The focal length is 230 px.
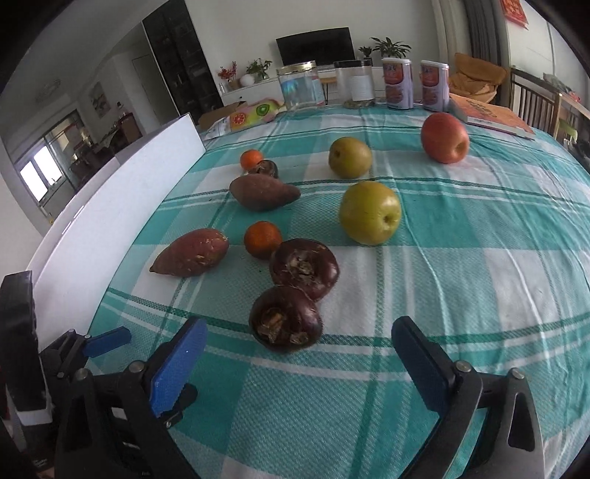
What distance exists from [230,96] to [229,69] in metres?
0.42

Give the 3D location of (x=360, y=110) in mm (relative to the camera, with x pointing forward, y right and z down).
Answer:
(405, 133, -307)

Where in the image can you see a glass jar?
(301, 87)

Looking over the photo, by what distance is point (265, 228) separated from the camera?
0.602 feet

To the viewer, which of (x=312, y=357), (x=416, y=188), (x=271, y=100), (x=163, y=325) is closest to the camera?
(x=312, y=357)

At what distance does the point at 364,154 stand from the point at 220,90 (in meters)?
3.16

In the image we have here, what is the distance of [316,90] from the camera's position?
0.40m

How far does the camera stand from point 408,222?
7.30 inches

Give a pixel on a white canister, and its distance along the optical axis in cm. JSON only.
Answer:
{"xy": [398, 86], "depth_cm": 34.0}

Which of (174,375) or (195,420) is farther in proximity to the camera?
(195,420)

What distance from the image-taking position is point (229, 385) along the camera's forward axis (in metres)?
0.13

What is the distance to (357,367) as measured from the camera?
0.400 feet

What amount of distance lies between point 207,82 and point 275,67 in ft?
3.12

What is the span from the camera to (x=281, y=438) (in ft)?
0.33

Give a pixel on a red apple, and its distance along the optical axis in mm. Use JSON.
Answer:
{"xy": [444, 137], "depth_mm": 198}

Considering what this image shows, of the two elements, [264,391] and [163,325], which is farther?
[163,325]

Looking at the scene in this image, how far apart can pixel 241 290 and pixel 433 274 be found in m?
0.15

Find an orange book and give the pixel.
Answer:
(494, 114)

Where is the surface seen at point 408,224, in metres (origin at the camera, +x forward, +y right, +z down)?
(0.185, 0.098, -0.026)

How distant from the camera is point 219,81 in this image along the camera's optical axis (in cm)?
224.9

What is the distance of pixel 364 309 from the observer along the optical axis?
0.477 feet
